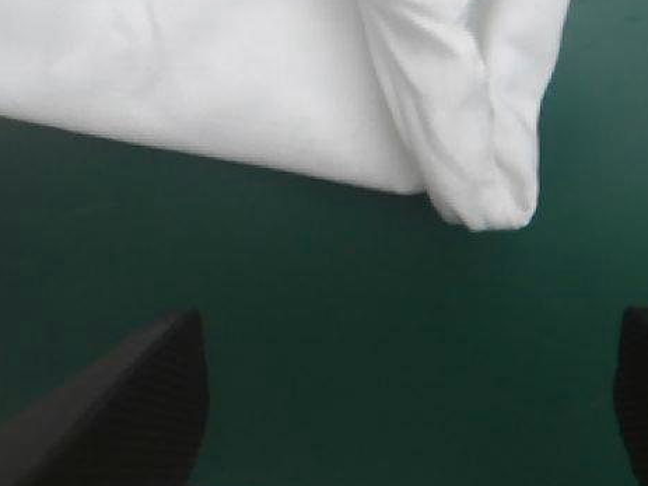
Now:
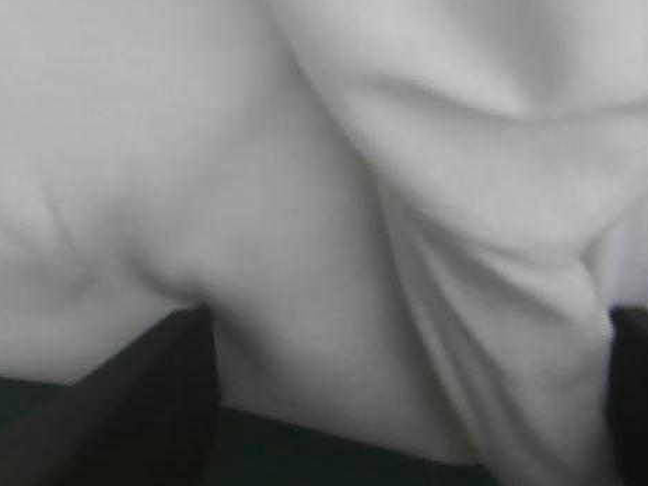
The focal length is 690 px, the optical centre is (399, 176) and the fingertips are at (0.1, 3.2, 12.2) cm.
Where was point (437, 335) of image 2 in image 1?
[389, 81]
